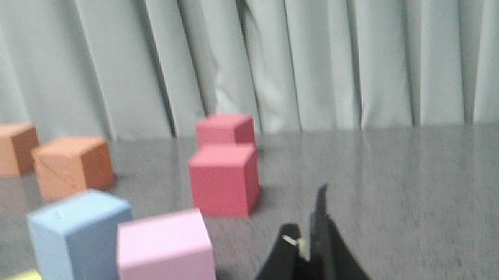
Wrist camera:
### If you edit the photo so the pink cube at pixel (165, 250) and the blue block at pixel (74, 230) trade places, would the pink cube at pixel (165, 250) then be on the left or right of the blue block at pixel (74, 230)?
Left.

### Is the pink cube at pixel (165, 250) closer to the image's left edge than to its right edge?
Yes.

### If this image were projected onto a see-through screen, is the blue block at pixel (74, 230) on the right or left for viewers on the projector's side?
Left.

